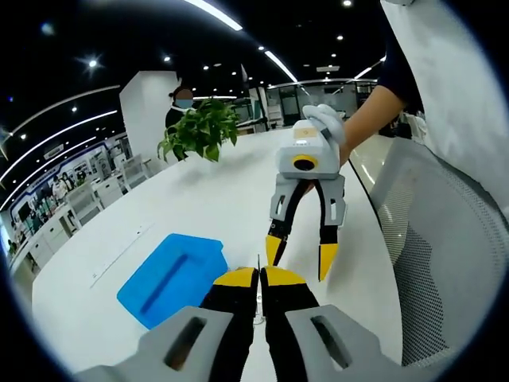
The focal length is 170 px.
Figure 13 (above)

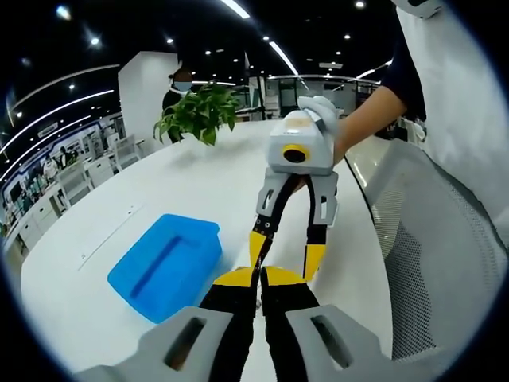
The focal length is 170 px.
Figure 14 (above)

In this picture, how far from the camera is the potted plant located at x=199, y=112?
22.1 inches.
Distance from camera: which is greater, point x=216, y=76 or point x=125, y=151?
Point x=216, y=76.
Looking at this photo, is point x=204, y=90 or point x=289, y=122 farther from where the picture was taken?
Point x=204, y=90.
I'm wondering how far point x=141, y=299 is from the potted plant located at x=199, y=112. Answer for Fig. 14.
24.1 inches.
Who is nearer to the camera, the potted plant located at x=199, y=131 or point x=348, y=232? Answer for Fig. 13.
Point x=348, y=232.
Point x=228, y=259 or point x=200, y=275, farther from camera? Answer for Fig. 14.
Point x=228, y=259.
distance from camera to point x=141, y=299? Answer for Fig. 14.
6.4 inches.
